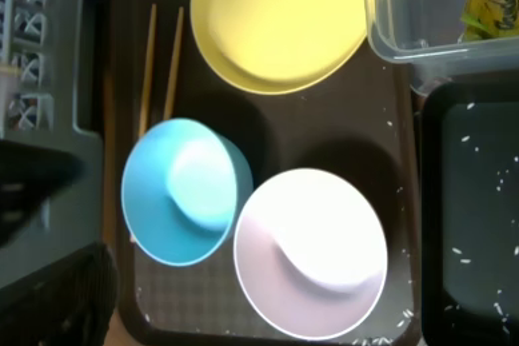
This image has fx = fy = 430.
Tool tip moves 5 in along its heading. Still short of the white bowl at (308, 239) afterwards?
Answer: Yes
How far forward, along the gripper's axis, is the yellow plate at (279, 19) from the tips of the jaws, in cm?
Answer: 31.9
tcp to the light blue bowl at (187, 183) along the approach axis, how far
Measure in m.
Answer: 0.274
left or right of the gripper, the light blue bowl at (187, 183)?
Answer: left
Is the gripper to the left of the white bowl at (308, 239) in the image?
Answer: No
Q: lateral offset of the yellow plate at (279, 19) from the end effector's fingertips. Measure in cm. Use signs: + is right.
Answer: -4.2
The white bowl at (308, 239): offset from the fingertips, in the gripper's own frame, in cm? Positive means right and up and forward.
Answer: [-1.4, -16.3, 21.1]
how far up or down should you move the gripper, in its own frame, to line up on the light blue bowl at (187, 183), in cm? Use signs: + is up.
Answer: -14.9
